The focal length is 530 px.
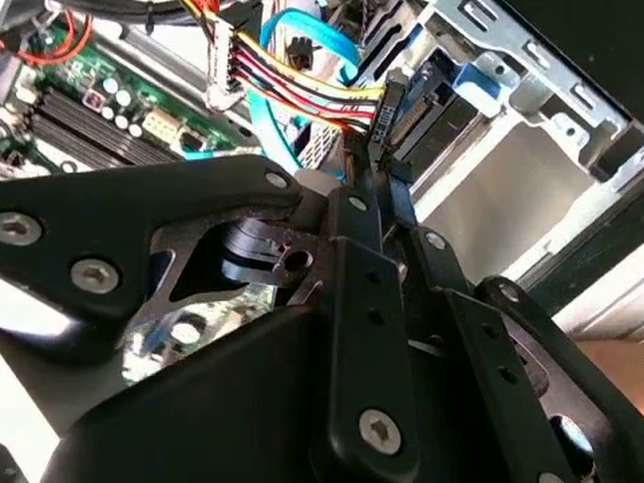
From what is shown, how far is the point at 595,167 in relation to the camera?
17.6 cm

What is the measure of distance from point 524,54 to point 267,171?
0.093 m

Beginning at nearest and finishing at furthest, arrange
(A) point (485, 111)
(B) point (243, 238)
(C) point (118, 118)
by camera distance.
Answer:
(B) point (243, 238) → (A) point (485, 111) → (C) point (118, 118)

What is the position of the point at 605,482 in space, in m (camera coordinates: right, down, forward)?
(0.048, 0.040, 0.089)

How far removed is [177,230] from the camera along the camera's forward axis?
90mm

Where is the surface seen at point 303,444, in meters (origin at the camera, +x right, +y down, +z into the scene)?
(-0.002, 0.025, 0.067)

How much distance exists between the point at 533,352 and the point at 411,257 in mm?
33

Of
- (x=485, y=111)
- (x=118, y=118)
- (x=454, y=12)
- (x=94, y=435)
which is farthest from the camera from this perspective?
(x=118, y=118)

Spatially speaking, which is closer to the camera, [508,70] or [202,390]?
[202,390]

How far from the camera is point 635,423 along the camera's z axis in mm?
95

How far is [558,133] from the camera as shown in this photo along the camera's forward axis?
0.182m

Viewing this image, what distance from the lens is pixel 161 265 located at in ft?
0.304

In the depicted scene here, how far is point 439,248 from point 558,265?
90 mm

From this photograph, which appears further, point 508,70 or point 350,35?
point 350,35

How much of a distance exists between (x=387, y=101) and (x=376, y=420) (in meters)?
0.110

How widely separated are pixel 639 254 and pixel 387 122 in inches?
13.47

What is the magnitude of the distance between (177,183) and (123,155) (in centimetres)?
26.6

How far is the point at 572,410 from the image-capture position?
10.0 centimetres

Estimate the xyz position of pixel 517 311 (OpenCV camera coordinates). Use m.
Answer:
(0.043, 0.015, 0.115)

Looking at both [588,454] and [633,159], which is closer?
[588,454]

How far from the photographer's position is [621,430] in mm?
92

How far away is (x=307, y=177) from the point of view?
142 millimetres

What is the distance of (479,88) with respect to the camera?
0.167 m
